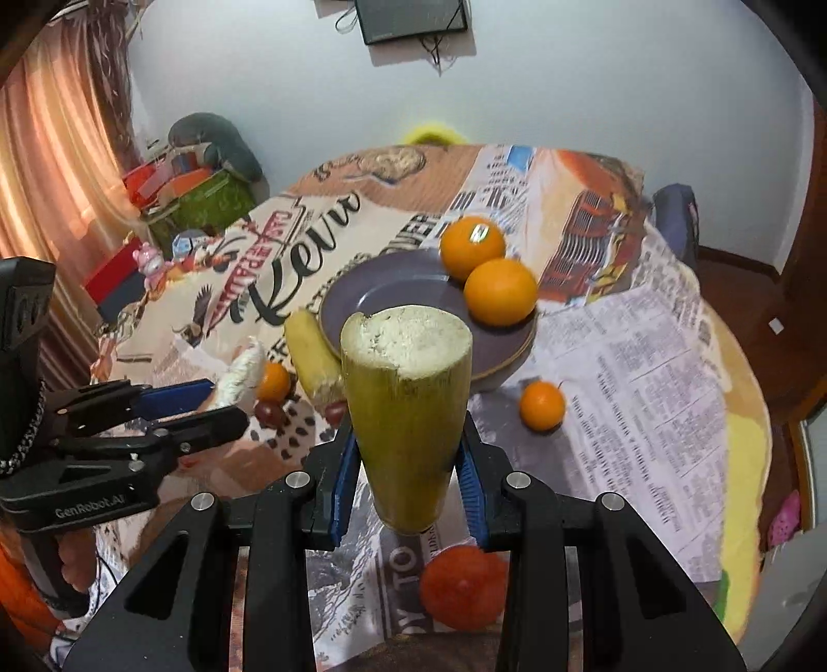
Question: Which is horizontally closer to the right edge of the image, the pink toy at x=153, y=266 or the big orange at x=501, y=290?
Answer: the big orange

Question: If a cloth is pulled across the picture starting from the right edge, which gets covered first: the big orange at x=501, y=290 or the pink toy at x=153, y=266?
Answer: the big orange

